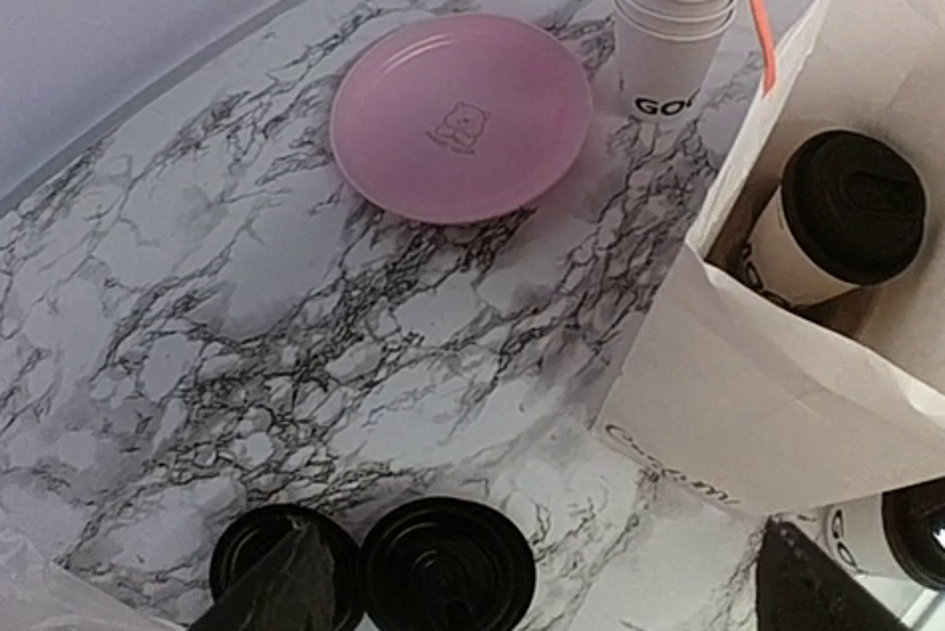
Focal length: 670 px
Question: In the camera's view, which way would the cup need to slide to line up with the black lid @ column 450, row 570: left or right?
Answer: left

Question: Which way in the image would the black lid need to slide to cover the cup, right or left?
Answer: right

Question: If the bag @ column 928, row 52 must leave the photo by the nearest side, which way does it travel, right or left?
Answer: right

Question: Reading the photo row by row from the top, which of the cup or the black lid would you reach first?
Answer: the cup

